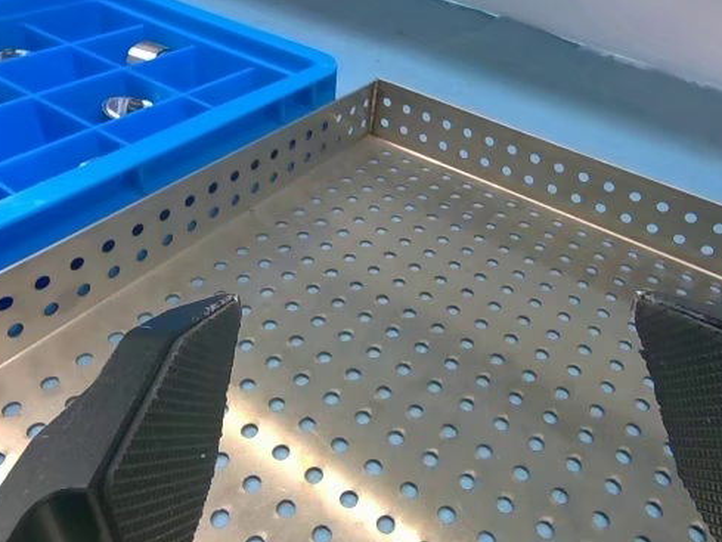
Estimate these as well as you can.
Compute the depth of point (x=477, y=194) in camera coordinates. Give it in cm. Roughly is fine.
38
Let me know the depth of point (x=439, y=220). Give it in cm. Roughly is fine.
36
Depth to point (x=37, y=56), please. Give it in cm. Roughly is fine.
38
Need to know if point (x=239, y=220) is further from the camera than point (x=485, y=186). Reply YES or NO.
NO.
